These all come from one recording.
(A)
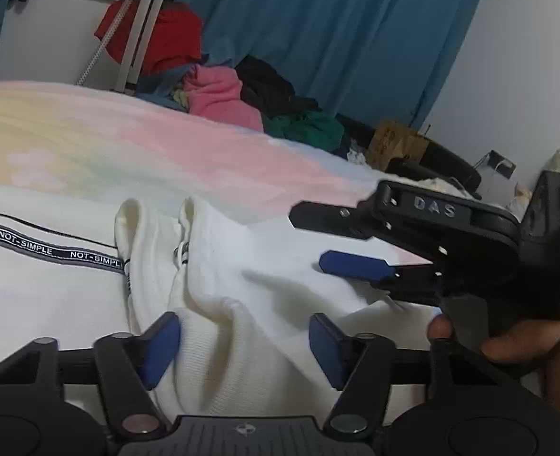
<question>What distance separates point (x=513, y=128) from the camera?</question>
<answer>Approximately 5.1ft.</answer>
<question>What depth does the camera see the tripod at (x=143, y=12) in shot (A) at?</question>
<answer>The depth is 2.9ft.</answer>
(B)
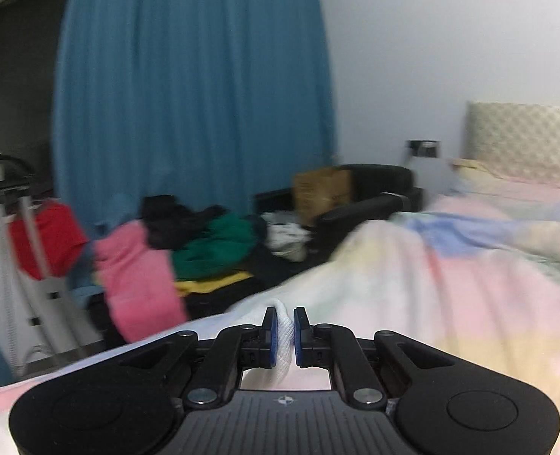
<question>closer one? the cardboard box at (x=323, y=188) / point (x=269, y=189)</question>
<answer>Going with the cardboard box at (x=323, y=188).</answer>
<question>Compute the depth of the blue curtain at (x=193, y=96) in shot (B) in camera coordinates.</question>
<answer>I'd estimate 4.2ft.</answer>
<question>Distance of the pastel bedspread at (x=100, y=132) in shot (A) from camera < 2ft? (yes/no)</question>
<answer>Yes</answer>
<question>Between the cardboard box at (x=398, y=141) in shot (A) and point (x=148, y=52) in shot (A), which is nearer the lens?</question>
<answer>Point (x=148, y=52) in shot (A).</answer>
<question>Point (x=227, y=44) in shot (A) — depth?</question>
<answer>Close to 4.8ft.</answer>
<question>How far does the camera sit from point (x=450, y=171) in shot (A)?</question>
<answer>I'd estimate 5.7ft.</answer>
